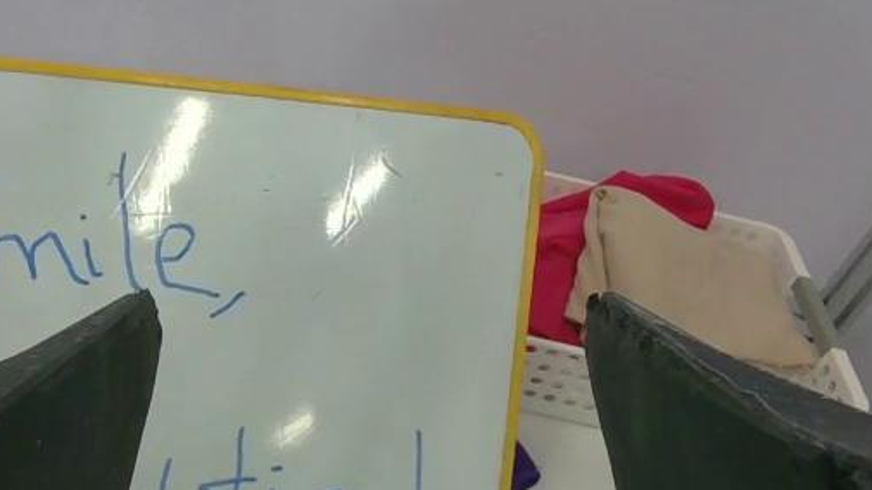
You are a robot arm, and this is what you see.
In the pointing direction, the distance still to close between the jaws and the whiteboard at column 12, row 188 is 6 in.
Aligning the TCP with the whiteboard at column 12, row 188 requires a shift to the left.
